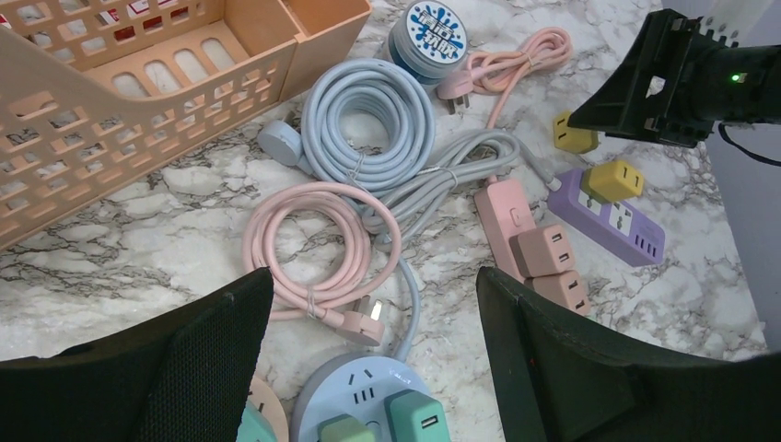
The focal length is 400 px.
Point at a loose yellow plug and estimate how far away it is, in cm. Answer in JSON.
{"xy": [573, 135], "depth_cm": 45.5}
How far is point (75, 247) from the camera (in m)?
0.261
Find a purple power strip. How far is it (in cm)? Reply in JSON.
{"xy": [620, 220], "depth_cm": 45.0}
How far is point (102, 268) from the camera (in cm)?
26.5
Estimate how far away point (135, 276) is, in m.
0.272
